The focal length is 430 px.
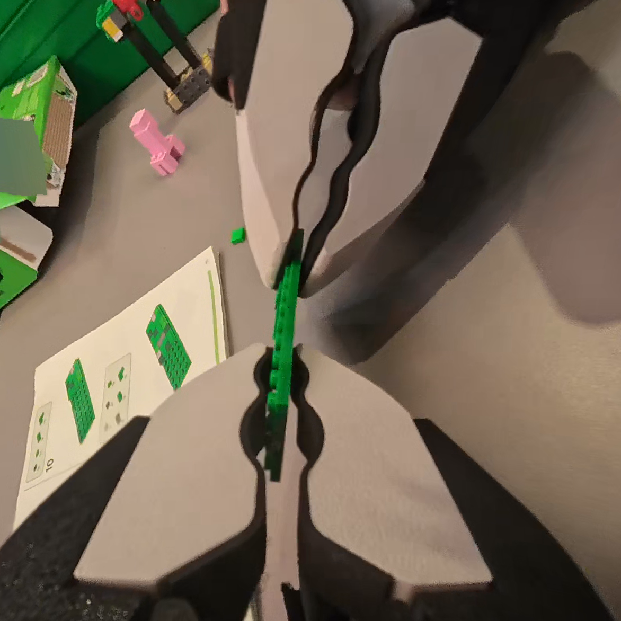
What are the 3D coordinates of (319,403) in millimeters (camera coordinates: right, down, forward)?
(2, 23, 98)

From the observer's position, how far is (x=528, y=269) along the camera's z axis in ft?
0.526

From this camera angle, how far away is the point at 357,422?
9.3 centimetres

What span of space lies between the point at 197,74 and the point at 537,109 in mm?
275

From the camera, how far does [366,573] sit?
61 mm

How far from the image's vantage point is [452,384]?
0.497ft

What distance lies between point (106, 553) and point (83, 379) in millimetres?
244

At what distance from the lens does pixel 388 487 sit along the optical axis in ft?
0.249

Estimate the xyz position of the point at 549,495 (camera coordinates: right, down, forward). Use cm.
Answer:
(6.8, 5.4, 12.0)

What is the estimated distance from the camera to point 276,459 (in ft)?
0.363

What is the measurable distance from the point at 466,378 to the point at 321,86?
0.105m

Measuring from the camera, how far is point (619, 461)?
11.8 centimetres

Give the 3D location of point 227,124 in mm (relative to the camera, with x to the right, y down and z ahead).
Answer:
(-62, -130, 333)

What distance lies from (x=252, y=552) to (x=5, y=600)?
36mm

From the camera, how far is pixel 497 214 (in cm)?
17.8

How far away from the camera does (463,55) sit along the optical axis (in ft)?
0.485
